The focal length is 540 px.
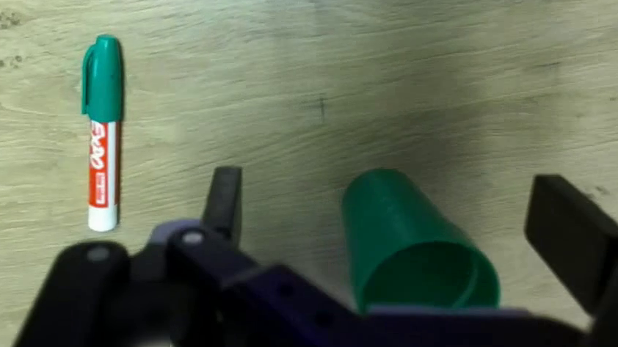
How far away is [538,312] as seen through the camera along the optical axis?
1.405 ft

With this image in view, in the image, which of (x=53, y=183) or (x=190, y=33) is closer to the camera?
(x=190, y=33)

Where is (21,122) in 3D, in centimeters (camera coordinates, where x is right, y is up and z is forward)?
(-18.3, 3.2, 32.9)

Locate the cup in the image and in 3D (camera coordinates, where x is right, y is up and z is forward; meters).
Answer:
(394,224), at (0.045, -0.027, 0.293)

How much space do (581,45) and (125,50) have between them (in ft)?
0.942

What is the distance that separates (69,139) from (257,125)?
0.398 ft

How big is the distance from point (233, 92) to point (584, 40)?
0.739ft

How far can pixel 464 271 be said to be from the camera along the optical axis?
30.1cm

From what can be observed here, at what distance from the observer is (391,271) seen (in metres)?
0.319

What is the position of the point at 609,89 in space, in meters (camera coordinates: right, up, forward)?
(0.196, 0.056, 0.364)

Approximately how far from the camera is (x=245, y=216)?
0.372m

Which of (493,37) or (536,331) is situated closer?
(536,331)

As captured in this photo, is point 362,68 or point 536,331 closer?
point 536,331

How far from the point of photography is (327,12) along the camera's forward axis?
12.79 inches

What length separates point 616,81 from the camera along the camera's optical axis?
36.2 centimetres

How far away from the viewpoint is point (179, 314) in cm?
11.7

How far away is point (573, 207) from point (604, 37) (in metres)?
0.258

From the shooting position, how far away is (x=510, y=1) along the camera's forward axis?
334mm
